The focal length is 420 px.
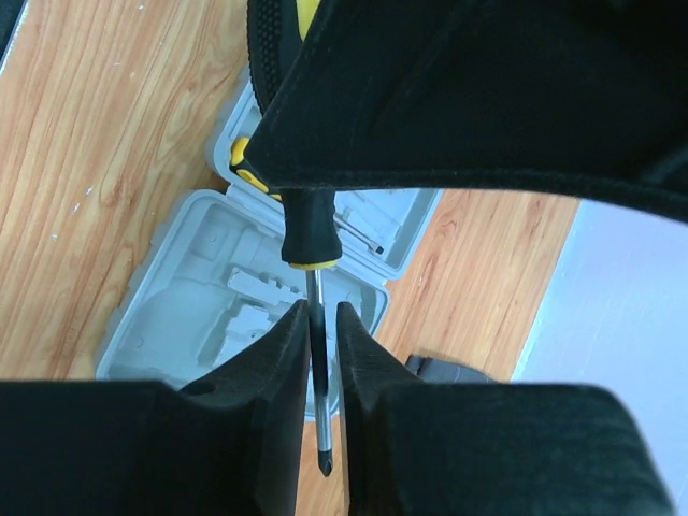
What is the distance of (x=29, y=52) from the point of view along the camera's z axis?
177 millimetres

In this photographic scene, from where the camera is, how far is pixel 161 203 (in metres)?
0.232

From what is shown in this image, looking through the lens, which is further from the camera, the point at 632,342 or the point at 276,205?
the point at 632,342

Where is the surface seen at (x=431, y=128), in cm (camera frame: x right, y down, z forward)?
(1.7, -2.3, 7.7)

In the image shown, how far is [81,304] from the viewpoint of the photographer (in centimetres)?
21.8

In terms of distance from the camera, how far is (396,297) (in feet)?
1.327

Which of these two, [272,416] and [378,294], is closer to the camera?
[272,416]

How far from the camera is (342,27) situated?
0.082 m

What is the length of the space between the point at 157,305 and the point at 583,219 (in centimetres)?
67.6

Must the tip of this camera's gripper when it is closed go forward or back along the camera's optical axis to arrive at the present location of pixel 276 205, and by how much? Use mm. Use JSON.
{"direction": "forward", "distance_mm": 106}

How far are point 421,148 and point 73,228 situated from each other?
19.5cm

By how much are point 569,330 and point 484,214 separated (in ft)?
1.034

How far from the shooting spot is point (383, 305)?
35.8cm

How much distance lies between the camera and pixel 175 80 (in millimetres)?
219

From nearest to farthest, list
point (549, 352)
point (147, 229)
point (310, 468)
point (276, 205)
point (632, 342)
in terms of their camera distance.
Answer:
point (147, 229)
point (276, 205)
point (310, 468)
point (632, 342)
point (549, 352)

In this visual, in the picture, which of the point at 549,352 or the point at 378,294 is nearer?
the point at 378,294

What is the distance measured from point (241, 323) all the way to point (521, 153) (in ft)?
0.751

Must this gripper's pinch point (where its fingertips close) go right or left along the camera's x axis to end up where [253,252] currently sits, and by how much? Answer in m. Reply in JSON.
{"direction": "left", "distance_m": 0.050}

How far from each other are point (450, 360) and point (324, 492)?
0.214 meters

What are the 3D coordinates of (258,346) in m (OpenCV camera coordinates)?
(-0.020, 0.022, 0.099)

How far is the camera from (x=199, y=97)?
230mm

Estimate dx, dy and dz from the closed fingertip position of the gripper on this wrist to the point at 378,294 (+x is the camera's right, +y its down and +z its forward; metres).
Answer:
(0.038, 0.013, 0.202)

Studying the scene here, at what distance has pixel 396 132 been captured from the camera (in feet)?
0.269

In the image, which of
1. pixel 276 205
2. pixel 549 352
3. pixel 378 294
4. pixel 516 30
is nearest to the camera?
pixel 516 30

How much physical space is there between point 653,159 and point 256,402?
0.218 feet

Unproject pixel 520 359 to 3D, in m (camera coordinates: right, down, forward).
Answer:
(0.296, 0.172, 0.683)

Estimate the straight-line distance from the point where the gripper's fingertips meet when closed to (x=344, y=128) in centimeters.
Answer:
7.6
